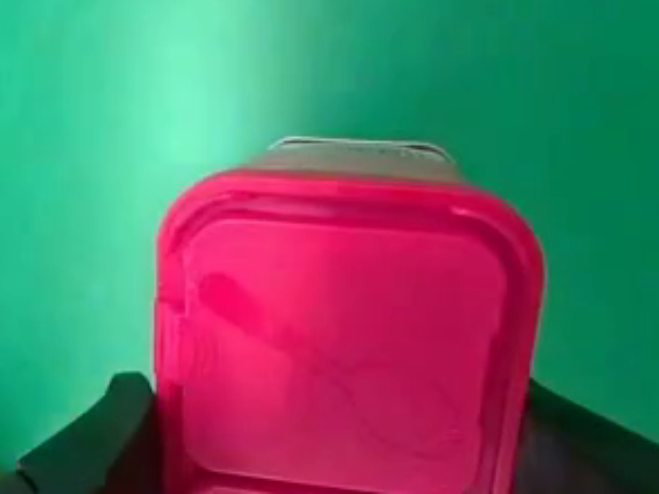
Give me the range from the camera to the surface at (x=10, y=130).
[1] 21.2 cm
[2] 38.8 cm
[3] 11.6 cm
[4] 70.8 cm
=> 1
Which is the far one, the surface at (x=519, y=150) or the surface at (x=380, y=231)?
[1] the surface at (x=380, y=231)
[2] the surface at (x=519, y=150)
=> 2
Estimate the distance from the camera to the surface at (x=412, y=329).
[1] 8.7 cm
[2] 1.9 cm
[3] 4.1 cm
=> 1
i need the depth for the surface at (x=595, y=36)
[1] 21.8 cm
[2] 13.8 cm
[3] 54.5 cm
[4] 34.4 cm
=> 1
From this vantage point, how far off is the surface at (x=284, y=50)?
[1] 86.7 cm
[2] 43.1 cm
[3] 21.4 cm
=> 3
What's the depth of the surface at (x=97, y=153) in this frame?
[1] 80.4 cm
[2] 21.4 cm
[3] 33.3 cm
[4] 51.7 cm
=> 2
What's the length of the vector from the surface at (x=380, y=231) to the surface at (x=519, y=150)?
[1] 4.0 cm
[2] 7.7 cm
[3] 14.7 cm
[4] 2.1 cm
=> 3
